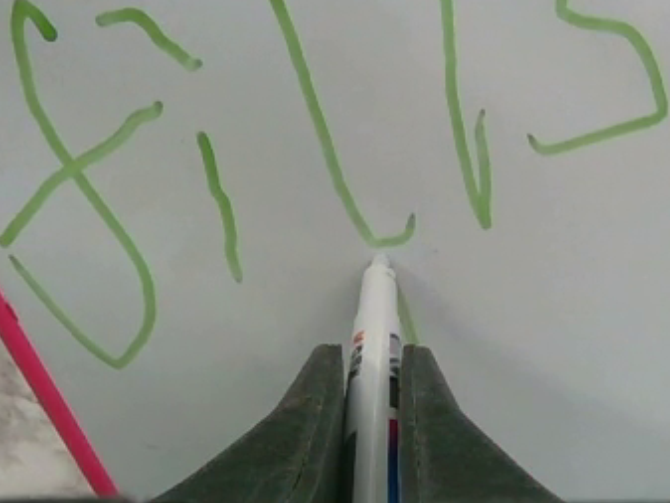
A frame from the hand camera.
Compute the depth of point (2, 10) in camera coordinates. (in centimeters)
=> 16.7
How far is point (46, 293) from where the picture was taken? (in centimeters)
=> 19.2
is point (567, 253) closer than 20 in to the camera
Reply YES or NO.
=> YES
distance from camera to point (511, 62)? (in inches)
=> 6.7
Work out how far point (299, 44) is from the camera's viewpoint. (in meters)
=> 0.169
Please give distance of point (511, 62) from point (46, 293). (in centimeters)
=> 12.1
